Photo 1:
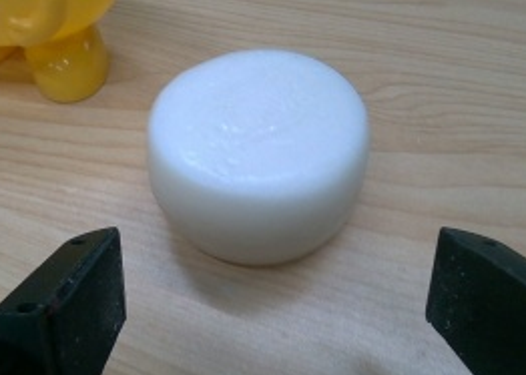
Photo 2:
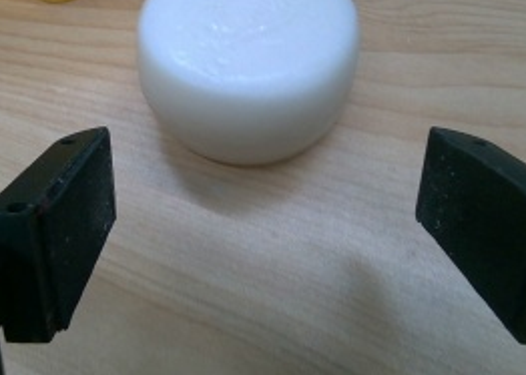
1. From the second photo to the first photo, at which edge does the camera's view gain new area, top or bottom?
Top.
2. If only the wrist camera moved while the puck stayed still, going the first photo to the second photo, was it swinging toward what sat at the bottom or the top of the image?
The bottom.
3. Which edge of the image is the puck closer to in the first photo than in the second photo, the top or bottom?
Bottom.
